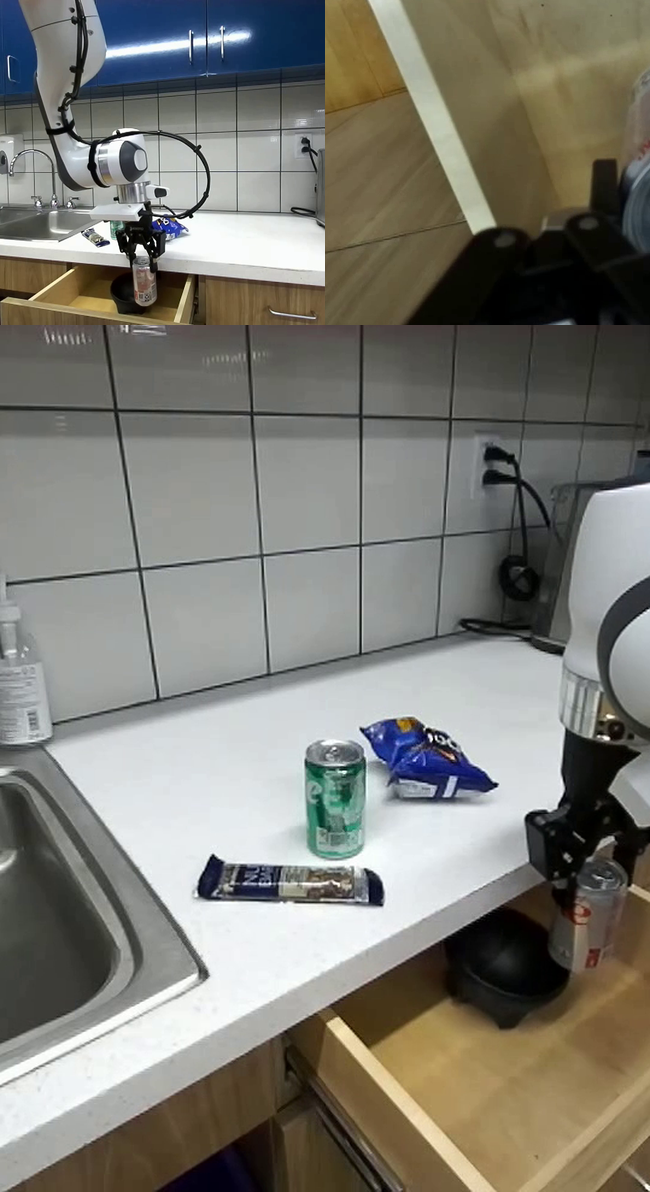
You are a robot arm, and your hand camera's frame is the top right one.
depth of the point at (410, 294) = 34.1 cm
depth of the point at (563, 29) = 28.5 cm
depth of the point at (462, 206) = 25.0 cm
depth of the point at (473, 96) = 25.3 cm
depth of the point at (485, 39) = 28.0 cm
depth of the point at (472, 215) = 25.2 cm
